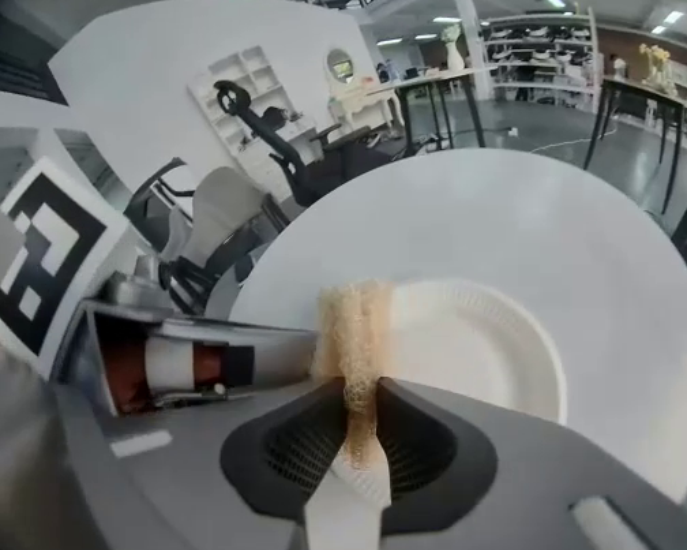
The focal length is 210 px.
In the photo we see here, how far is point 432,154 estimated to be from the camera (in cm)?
28.0

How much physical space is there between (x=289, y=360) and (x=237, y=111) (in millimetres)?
1063

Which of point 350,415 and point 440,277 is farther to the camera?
point 440,277

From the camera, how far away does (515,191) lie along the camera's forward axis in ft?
0.56

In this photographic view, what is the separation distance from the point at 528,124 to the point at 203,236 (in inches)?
119.84

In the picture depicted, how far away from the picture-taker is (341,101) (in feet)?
6.87

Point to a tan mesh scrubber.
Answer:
[352,321]

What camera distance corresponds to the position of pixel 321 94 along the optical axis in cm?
210.2

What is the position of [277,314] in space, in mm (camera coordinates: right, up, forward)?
(-73, -43, 221)

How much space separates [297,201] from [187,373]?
3.618 ft

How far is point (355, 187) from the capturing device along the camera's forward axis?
0.31 meters

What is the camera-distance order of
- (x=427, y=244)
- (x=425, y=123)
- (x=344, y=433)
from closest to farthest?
(x=344, y=433) → (x=427, y=244) → (x=425, y=123)

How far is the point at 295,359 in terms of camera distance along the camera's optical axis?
10.9cm

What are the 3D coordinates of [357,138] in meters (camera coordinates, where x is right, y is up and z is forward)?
(0.051, 0.589, 0.794)

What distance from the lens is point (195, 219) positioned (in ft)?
2.57

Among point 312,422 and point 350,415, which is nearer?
point 312,422

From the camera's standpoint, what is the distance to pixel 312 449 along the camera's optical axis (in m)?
0.07

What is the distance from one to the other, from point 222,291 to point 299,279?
593mm
